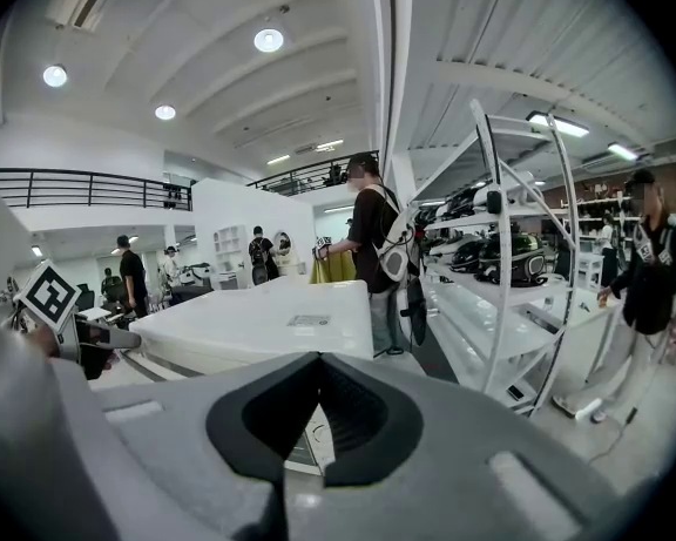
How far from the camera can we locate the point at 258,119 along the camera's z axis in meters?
4.213

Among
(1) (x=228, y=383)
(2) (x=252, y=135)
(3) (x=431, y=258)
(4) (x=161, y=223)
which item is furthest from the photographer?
(2) (x=252, y=135)

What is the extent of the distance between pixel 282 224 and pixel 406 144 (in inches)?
114.79

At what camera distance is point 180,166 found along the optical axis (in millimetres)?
3766

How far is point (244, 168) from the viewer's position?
18.707ft

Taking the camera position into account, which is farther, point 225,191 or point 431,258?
point 225,191

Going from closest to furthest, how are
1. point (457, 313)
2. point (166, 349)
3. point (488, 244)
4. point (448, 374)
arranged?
point (166, 349), point (488, 244), point (448, 374), point (457, 313)

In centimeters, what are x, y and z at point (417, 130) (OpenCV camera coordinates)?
(119.7, -202.4, 209.5)

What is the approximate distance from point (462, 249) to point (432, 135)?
214.2 centimetres

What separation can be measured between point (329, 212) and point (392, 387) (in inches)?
213.37

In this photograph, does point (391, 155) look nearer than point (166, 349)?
No

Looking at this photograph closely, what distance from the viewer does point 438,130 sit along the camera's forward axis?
2070 millimetres

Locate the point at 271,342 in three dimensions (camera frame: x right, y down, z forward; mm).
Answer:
(-64, 70, 160)

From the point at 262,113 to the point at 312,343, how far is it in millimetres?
6599

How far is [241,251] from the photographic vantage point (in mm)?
3949

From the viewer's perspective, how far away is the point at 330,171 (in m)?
5.063

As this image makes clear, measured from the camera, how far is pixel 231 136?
4.622 meters

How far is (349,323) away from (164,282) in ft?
16.693

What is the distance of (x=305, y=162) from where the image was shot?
18.366ft

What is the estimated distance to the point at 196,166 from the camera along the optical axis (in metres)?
4.284

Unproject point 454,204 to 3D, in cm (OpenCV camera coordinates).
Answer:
(93.3, -51.2, 123.8)

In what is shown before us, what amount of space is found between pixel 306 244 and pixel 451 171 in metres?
3.100

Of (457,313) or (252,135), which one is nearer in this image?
(457,313)
